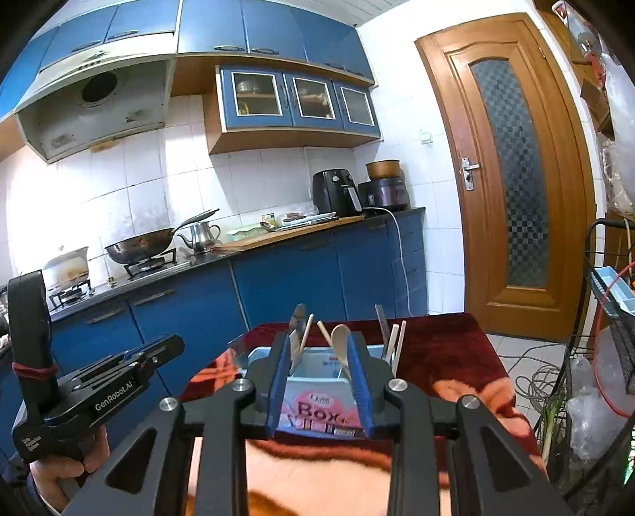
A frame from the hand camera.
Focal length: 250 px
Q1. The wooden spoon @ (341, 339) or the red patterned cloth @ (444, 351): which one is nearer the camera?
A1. the wooden spoon

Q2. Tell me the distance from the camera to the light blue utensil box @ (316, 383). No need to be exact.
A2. 0.24 meters

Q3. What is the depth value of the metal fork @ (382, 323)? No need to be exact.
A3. 0.27 meters

